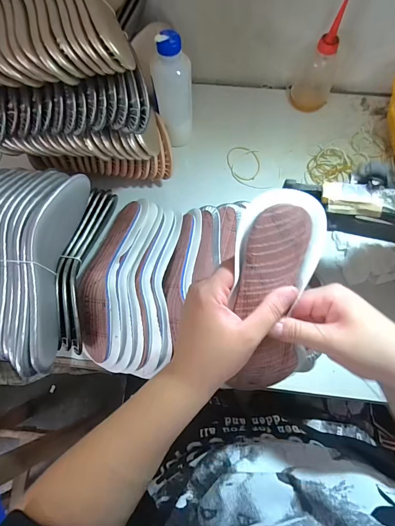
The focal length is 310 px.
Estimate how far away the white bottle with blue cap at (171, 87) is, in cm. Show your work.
Endpoints: (168, 29), (173, 147)
Real span ≈ 17.5 cm
Span in the image = sqrt((173 - 168)^2 + (147 - 29)^2) = 118 px
Distance = focal length * real span / span in the image = 310 * 17.5 / 118 = 46.0 cm
